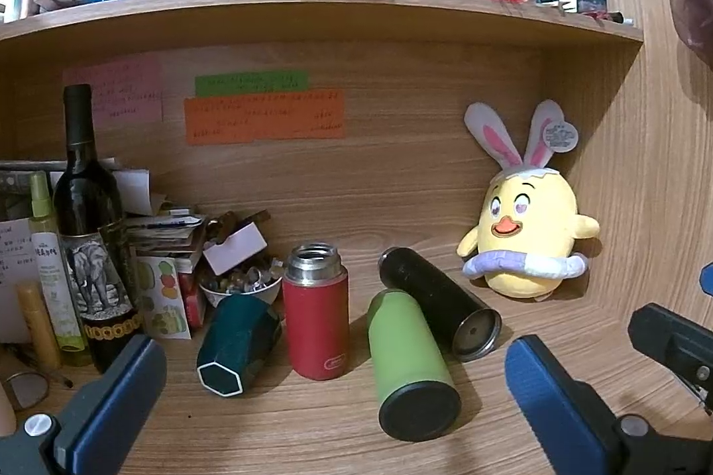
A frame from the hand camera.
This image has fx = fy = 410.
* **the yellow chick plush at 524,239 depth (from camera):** 46.4 centimeters
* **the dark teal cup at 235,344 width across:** 6.1 centimeters
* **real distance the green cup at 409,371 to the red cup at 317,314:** 9.9 centimeters
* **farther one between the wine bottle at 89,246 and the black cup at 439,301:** the black cup
